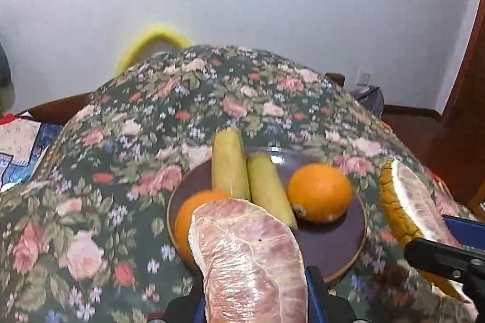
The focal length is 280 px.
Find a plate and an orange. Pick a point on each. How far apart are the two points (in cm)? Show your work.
Plate: pixel (334, 245), depth ≈ 25.0 cm
Orange: pixel (319, 190), depth ≈ 24.8 cm
Difference in the image plane ≈ 5.3 cm
Depth difference = 25.0 − 24.8 = 0.2 cm
Total distance = √(difference in the image plane² + depth difference²) = √(5.3² + 0.2²) = 5.3 cm
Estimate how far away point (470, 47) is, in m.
1.38
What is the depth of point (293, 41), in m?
1.34
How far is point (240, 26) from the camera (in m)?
1.22
